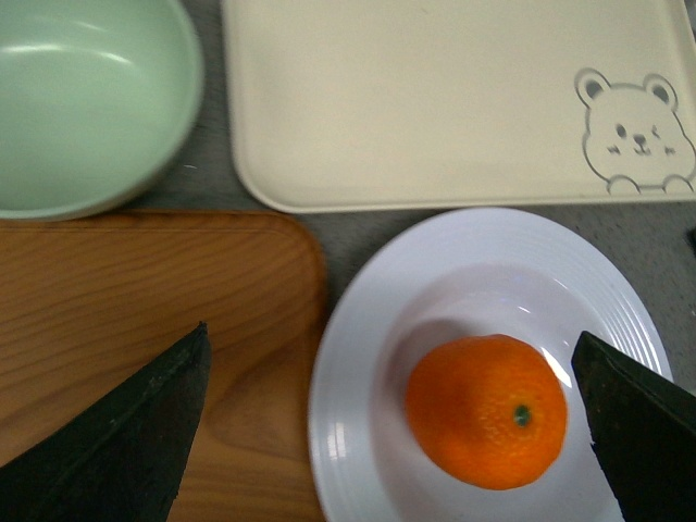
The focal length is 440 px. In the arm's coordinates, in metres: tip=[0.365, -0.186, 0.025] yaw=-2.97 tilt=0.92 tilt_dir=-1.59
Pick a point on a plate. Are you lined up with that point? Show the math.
Plate: pixel (353, 381)
Spot straight below the gripper: (297, 393)
Gap right in the picture: about 0.024 m
Gap up in the picture: about 0.005 m
Picture right, in the arm's axes = (cos(yaw), sin(yaw)) = (cos(-2.97), sin(-2.97)) = (-0.985, -0.171)
Picture up, in the arm's axes = (-sin(yaw), cos(yaw)) = (0.171, -0.985)
Move = gap right * picture right + gap up * picture up = 0.024 * (-0.985, -0.171) + 0.005 * (0.171, -0.985) = (-0.023, -0.009) m
New position = tip + move = (0.365, -0.186) + (-0.023, -0.009) = (0.342, -0.195) m
Distance to move = sqrt((-0.023)^2 + (-0.009)^2) = 0.025 m
Lined up (within 0.02 m)? 0.025 >= 0.02, so no
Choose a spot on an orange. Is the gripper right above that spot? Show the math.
Orange: pixel (485, 409)
Spot straight below the gripper: (297, 393)
Gap right in the picture: about 0.069 m
Gap up in the picture: about -0.009 m
Picture right, in the arm's axes = (cos(yaw), sin(yaw)) = (cos(-2.97), sin(-2.97)) = (-0.985, -0.171)
Picture up, in the arm's axes = (-sin(yaw), cos(yaw)) = (0.171, -0.985)
Move = gap right * picture right + gap up * picture up = 0.069 * (-0.985, -0.171) + (-0.009) * (0.171, -0.985) = (-0.070, -0.003) m
New position = tip + move = (0.365, -0.186) + (-0.070, -0.003) = (0.295, -0.189) m
Distance to move = sqrt((-0.070)^2 + (-0.003)^2) = 0.070 m
Lined up (within 0.02 m)? 0.070 >= 0.02, so no
